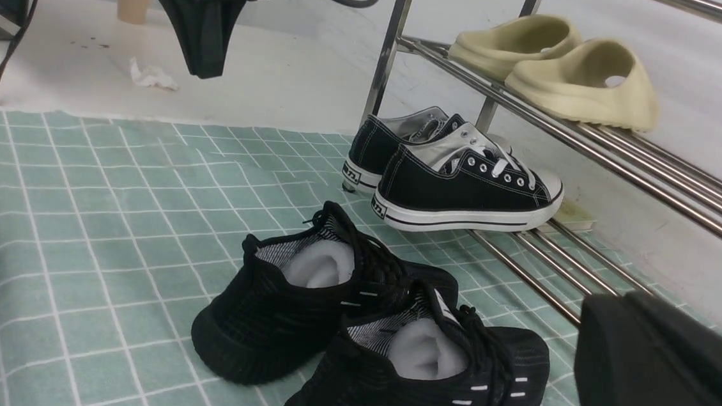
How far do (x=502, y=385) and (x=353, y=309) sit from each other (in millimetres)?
141

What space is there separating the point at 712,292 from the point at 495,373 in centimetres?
57.1

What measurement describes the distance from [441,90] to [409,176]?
2.377ft

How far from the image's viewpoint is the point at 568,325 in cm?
68.3

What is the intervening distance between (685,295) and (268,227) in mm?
663

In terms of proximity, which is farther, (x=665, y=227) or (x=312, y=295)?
(x=665, y=227)

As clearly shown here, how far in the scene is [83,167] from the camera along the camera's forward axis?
0.668 metres

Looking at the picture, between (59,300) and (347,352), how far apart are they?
9.57 inches

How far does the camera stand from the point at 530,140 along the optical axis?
111.7 centimetres

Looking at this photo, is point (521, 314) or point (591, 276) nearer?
point (521, 314)

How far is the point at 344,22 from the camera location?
174.2 cm

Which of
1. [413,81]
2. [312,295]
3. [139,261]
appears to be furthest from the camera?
[413,81]

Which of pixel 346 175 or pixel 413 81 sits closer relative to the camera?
pixel 346 175

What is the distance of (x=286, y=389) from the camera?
1.517 feet

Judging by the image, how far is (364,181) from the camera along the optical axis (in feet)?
2.398

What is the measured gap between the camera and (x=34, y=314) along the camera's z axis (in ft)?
1.502

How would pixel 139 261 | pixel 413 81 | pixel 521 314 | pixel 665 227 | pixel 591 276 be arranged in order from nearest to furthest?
pixel 139 261 → pixel 521 314 → pixel 591 276 → pixel 665 227 → pixel 413 81

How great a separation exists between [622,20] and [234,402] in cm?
84.7

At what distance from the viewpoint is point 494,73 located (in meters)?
0.774

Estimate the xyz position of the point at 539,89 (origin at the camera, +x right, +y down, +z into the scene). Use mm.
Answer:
(210, -133, 675)

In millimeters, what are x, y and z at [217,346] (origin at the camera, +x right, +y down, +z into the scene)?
(-111, 111, 457)

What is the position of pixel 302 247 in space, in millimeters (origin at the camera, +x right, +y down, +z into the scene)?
(-53, 40, 526)

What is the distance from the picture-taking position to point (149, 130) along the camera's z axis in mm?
802
